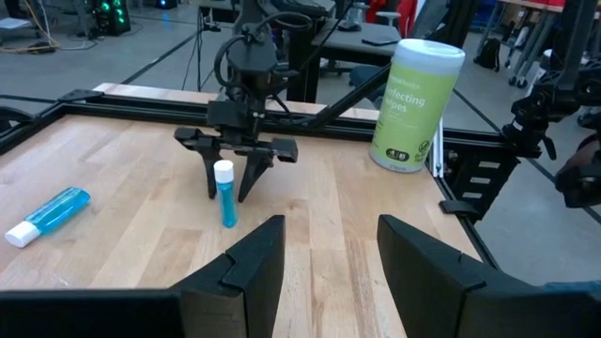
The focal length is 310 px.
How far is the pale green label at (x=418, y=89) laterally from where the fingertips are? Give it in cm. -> right by 17.2 centimeters
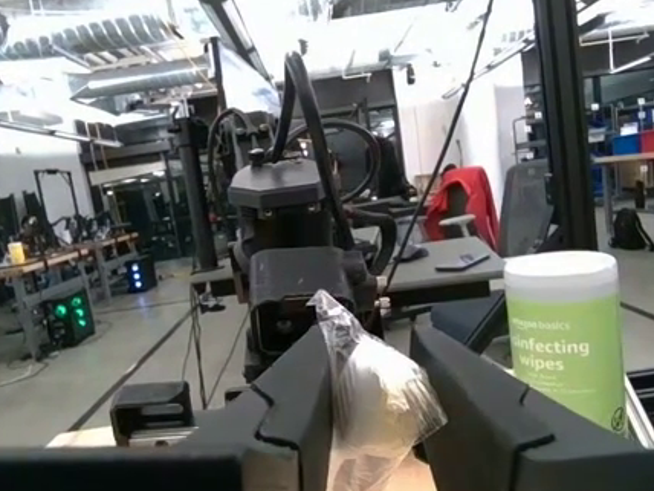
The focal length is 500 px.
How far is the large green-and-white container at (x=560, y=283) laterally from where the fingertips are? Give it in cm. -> right by 21.1 centimeters
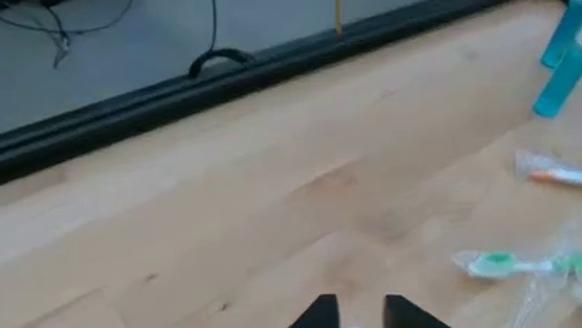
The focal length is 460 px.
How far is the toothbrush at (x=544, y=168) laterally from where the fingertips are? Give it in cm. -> right by 18.2 centimeters
